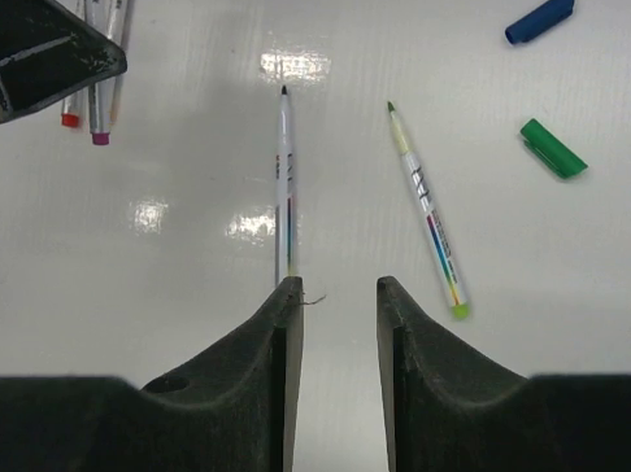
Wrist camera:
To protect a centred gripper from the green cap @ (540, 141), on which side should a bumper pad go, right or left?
Right
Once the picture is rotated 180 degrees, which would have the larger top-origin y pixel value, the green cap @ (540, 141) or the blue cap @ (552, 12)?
The blue cap
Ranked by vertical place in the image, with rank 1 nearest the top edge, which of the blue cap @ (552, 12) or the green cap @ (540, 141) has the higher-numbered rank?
The green cap
